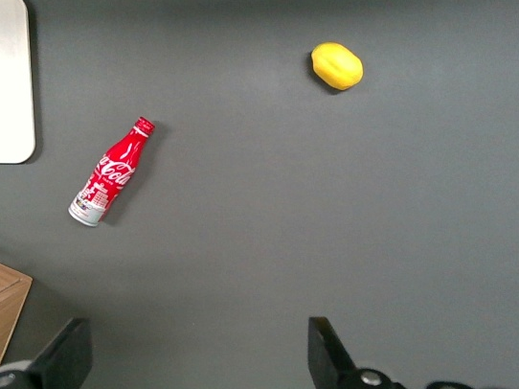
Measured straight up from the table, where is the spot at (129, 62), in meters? 0.000 metres
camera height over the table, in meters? 0.603 metres
